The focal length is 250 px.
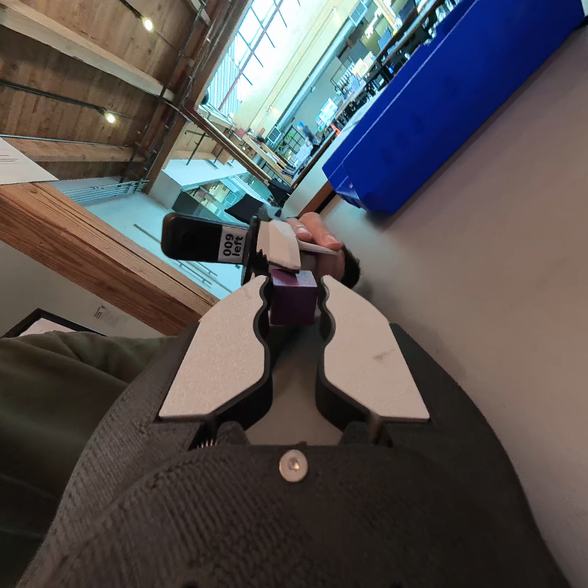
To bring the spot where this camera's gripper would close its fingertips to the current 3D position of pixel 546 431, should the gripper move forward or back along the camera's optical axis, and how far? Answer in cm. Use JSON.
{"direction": "back", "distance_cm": 4.1}

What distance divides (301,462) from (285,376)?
0.266 meters

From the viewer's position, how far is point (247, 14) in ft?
14.324

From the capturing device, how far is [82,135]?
11.734ft

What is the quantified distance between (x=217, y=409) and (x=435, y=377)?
62mm

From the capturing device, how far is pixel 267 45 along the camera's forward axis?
4817mm

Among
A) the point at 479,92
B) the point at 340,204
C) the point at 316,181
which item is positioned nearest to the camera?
the point at 479,92

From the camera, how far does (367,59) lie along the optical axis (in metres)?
4.566

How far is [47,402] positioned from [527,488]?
439 mm

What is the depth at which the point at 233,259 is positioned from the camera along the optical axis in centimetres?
27.5

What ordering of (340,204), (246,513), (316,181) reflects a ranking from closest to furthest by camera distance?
(246,513) < (340,204) < (316,181)

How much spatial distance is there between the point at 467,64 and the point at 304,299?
1.121 ft

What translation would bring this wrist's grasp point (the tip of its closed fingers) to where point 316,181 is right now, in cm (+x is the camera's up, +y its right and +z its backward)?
(44.2, 9.0, -84.2)

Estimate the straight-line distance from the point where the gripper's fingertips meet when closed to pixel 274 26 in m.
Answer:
6.770

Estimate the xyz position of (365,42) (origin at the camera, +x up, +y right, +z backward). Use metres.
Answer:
(4.673, 1.328, -4.582)

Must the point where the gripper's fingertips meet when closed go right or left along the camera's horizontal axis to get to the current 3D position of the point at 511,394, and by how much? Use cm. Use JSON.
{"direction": "right", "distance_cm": 10.6}

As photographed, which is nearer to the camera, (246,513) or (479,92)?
(246,513)

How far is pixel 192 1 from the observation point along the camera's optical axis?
3.262 meters

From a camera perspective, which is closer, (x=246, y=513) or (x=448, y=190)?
(x=246, y=513)

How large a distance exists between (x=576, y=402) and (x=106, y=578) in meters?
0.159

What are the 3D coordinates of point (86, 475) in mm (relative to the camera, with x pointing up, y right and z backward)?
(-38, -43, -52)

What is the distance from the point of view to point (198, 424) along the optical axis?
6.1 centimetres

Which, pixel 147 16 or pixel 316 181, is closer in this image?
pixel 316 181

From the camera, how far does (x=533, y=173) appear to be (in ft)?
0.636

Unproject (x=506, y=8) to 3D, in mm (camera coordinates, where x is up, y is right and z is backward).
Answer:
(288, 214, -249)

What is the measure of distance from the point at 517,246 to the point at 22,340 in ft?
1.908

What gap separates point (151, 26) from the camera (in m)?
3.091
